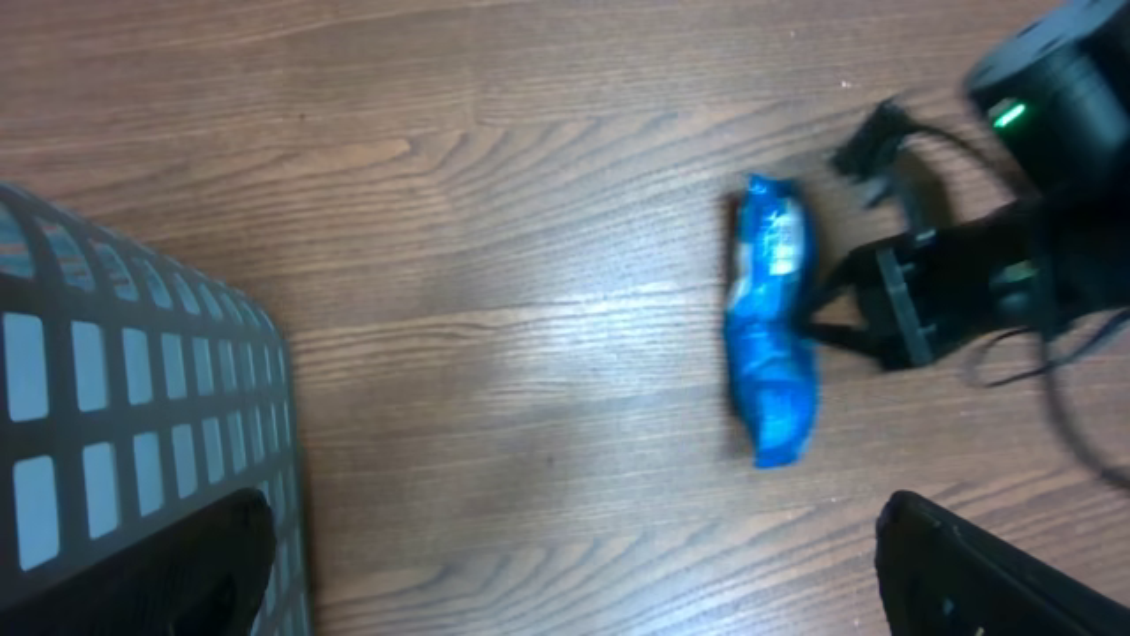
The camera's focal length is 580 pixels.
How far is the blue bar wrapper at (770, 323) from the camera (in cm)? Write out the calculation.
Real size ≈ 18.6 cm
Edges: (769, 179), (772, 467)
Size in the image = √((772 - 769)² + (467 - 179)²) = 288 px
Distance = focal length · real size / size in the image = 580 · 18.6 / 288 = 37.5 cm
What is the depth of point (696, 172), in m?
0.403
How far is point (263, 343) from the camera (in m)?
0.324
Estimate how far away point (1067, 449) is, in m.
0.405
